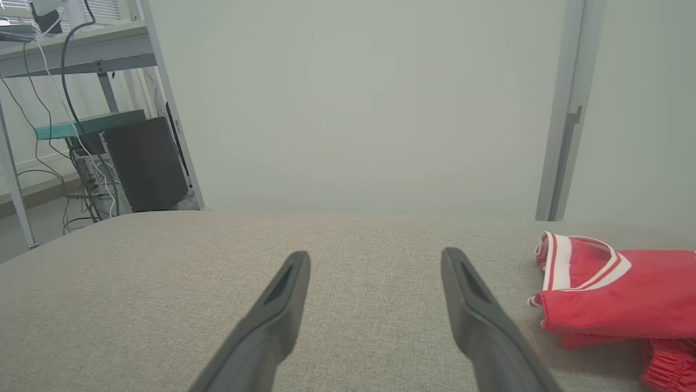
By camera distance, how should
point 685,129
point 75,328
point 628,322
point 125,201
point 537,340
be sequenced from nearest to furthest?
point 628,322, point 537,340, point 75,328, point 685,129, point 125,201

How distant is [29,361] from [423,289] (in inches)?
15.75

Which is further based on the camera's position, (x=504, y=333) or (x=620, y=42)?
(x=620, y=42)

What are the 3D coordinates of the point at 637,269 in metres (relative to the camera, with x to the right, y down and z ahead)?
(0.237, 0.059, 0.242)

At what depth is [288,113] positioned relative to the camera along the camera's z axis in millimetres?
874

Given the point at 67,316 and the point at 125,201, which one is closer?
the point at 67,316

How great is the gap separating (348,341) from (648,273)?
0.251m

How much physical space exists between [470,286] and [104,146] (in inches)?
65.95

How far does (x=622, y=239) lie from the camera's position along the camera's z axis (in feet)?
1.282

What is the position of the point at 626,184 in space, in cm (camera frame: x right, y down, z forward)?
(62.1, -2.9, 68.1)

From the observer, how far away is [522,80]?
2.279 feet

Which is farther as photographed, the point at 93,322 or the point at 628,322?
the point at 93,322

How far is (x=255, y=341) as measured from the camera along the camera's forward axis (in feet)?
0.249

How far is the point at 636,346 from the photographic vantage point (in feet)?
0.765

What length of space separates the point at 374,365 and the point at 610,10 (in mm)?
785

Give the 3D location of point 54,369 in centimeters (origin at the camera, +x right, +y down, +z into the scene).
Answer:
(-28.0, 16.4, 30.3)

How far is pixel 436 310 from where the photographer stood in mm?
293

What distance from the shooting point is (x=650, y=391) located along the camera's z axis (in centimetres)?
19.9

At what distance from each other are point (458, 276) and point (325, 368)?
206 millimetres

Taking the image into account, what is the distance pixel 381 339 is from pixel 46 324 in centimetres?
38.6

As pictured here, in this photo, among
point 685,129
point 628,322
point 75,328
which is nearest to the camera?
point 628,322

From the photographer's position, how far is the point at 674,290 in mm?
202

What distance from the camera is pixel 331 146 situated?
0.866 meters
